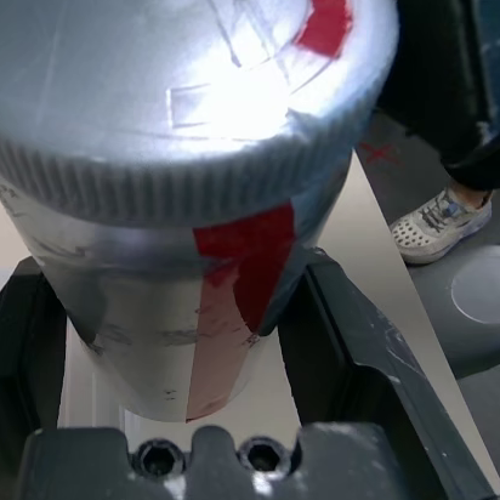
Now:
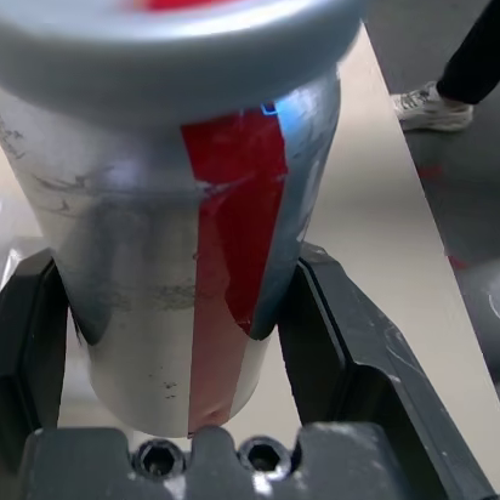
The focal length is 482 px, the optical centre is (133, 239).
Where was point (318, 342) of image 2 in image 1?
on the gripper
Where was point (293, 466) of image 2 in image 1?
on the gripper
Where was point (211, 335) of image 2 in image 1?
on the gripper
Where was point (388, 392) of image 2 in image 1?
on the gripper
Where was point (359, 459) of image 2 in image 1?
on the gripper
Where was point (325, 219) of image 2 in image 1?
hidden
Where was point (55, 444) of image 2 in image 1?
on the gripper
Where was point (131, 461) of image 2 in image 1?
on the gripper
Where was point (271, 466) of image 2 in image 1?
on the gripper
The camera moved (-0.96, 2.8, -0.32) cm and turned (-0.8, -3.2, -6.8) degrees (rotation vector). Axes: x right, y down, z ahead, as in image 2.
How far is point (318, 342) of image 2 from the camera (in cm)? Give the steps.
In image 1: it moves with the camera, so can't triangulate
Depth by eye: about 9.7 cm
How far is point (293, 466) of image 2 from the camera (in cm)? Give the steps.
In image 1: it moves with the camera, so can't triangulate
Depth by eye: about 6.9 cm
